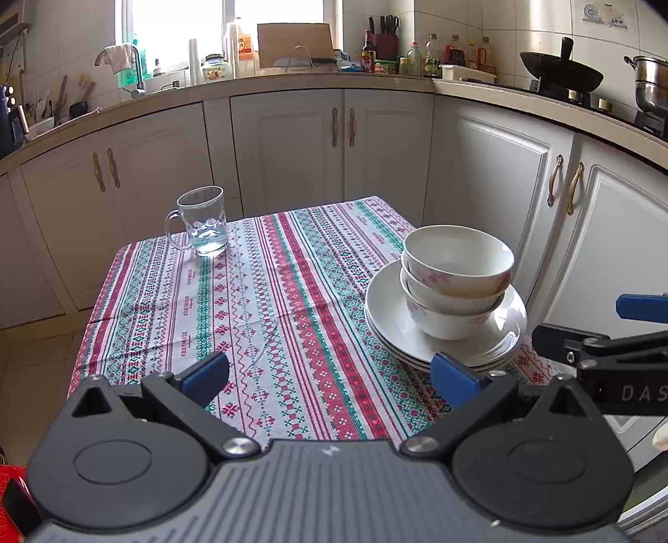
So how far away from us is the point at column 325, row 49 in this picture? 1.17 m
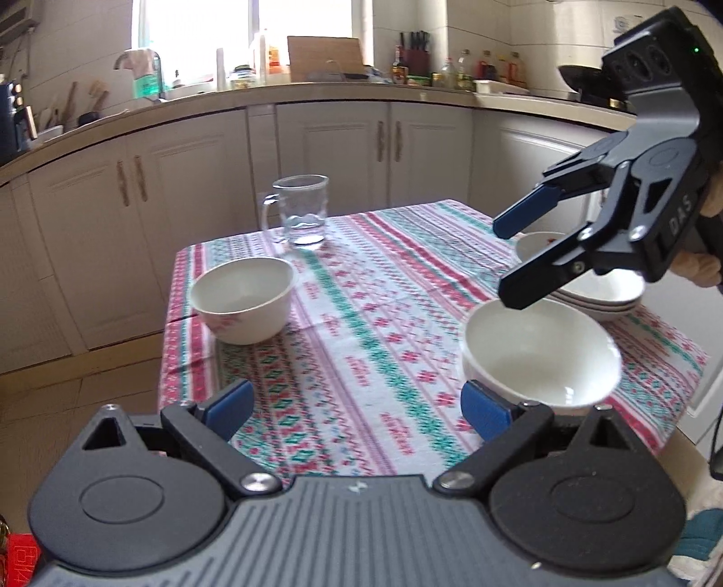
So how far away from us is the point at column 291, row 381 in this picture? 0.27 m
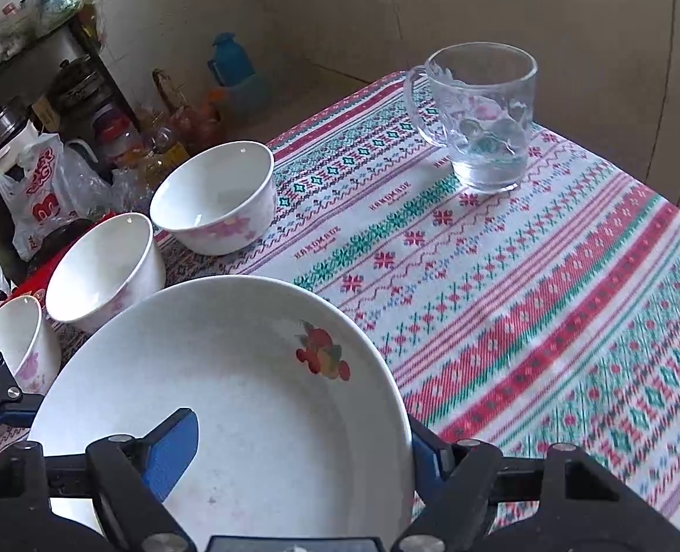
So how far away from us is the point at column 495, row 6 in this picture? 0.79 m
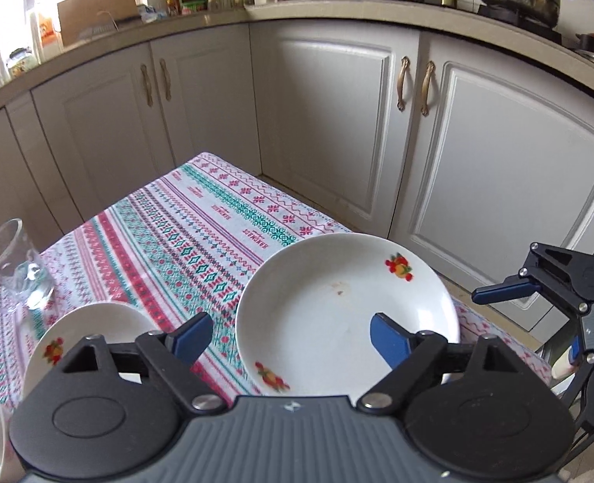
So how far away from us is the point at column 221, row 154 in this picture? 1.08 m
